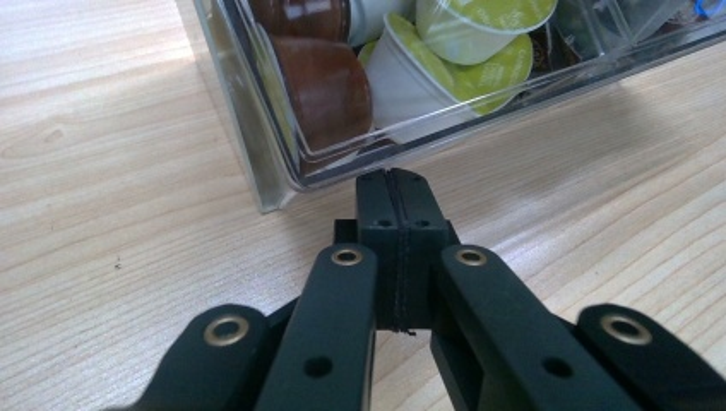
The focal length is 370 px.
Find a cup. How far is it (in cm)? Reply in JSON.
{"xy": [468, 29], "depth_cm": 12.5}
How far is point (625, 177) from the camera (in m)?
0.213
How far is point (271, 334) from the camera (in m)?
0.065
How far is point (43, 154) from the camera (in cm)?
18.7
